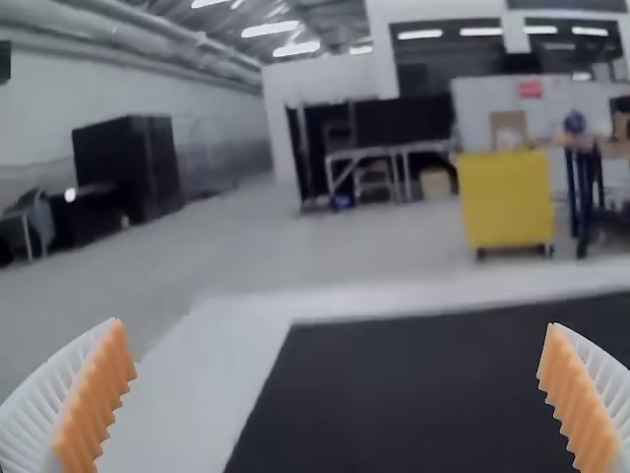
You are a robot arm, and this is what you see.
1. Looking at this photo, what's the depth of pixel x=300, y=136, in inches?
about 275.4 inches
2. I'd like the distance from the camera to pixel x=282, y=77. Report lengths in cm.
about 730.1 centimetres
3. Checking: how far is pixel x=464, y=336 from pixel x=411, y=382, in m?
about 0.159 metres
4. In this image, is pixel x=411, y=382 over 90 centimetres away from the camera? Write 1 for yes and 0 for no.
0
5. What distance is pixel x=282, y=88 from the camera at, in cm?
about 734.7 centimetres
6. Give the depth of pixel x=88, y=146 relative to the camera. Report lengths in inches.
about 230.8 inches
